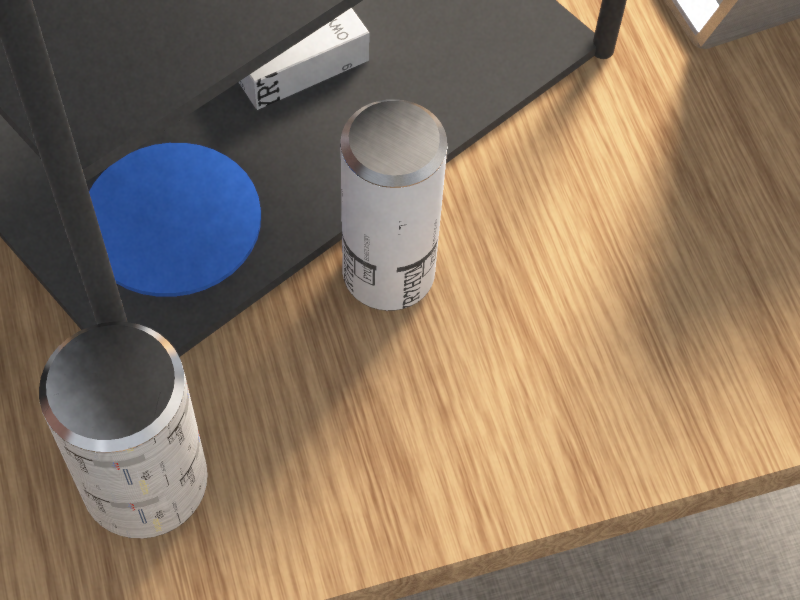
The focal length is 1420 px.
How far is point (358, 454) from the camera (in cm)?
76.1
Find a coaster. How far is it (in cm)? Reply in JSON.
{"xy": [175, 218], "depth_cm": 81.5}
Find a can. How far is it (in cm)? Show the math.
Pixel: (391, 202)
Endpoints: (341, 205), (441, 205)
Apparent size = 441 − 341 = 100 px
True size ≈ 5.1 cm
Depth = focal length × true size ÷ apparent size = 1420 × 5.1 ÷ 100 = 72.4 cm
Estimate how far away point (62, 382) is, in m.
0.64
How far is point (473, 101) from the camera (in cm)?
86.6
